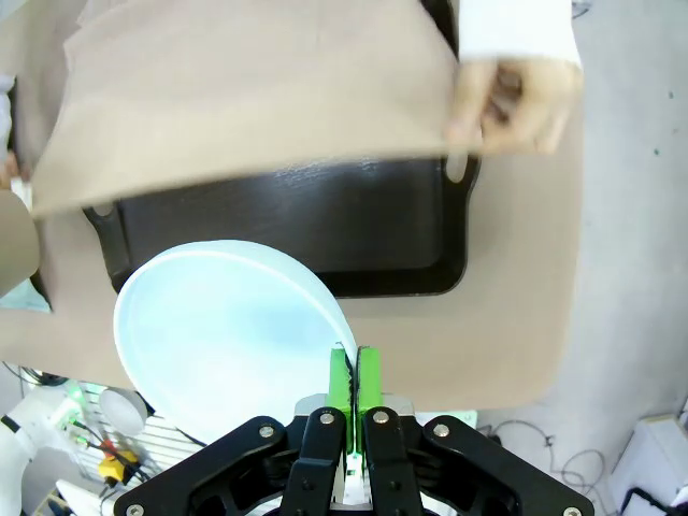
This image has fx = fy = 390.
* **true distance the tray near [313, 230] to the mat near [248, 97]:** 14.2 cm
* **measured depth of the mat near [248, 97]:** 28.6 cm
* **the tray near [313, 230] depth (from camera):** 37.6 cm
